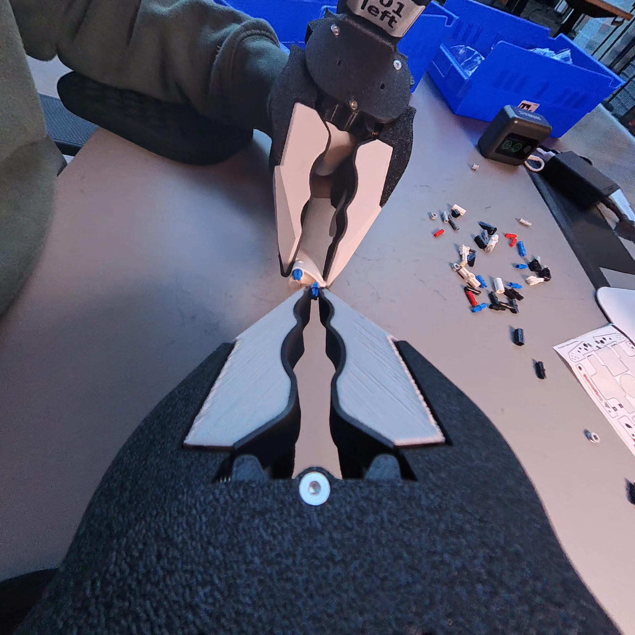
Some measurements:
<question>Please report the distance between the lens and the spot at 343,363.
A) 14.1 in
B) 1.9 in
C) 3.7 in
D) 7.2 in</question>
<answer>C</answer>
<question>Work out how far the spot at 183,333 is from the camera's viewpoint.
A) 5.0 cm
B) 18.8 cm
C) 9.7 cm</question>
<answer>B</answer>
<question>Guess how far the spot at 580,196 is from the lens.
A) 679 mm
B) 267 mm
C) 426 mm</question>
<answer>C</answer>
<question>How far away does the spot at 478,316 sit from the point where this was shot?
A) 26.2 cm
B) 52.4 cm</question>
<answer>A</answer>
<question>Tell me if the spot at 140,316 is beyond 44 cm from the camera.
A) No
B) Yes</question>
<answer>A</answer>
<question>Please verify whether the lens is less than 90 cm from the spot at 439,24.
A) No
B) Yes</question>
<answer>B</answer>
